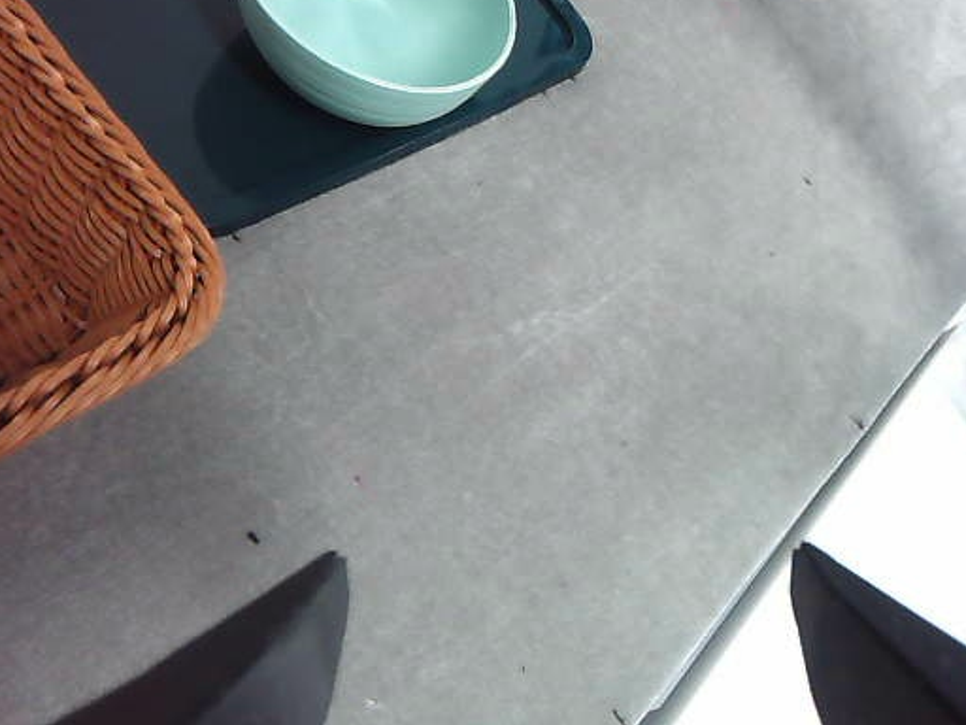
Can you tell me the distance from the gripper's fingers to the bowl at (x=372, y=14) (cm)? Approx. 37.5 cm.
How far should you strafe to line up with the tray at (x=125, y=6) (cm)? Left 19.0 cm.
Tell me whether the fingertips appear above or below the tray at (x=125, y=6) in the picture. Below.
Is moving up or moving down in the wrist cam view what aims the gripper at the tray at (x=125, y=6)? Up.
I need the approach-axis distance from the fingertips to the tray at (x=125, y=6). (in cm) Approx. 28.8 cm.
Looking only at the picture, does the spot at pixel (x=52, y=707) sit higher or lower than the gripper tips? Lower.
